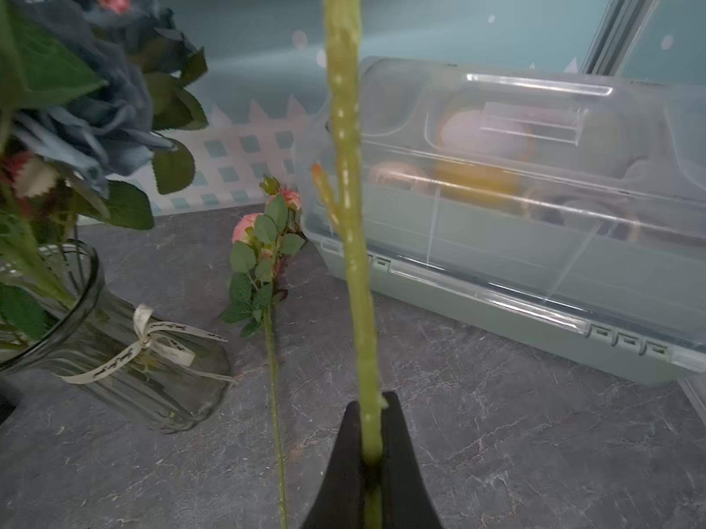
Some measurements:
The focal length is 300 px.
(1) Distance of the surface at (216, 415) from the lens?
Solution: About 36.4 cm.
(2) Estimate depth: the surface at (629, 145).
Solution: About 22.6 cm.
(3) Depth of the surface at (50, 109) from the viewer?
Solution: About 12.6 cm.
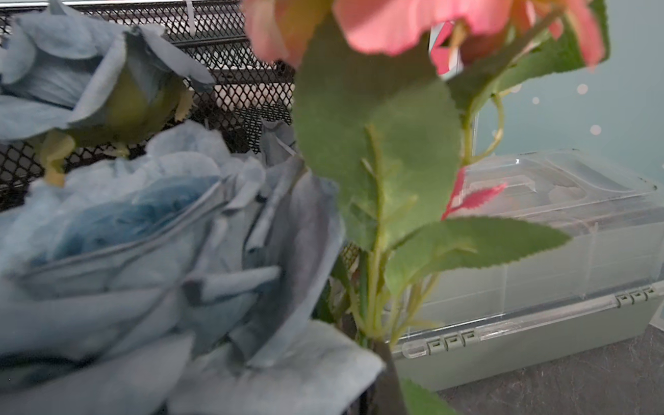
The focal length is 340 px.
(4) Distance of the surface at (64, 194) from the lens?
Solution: About 8.6 cm.
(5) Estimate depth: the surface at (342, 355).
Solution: About 7.5 cm.
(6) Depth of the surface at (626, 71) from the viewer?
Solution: About 44.4 cm.
